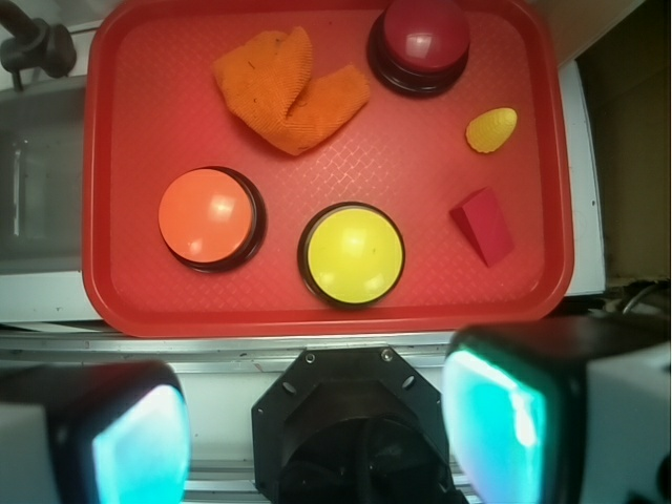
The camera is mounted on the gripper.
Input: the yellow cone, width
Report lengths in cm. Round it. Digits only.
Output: 3
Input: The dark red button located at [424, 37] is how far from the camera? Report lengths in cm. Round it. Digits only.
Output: 26
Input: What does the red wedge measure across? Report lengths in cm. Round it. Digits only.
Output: 3
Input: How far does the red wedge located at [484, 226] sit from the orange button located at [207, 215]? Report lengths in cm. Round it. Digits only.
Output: 22
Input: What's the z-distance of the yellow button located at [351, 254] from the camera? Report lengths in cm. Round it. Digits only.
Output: 25
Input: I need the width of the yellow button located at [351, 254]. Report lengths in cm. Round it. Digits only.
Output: 8
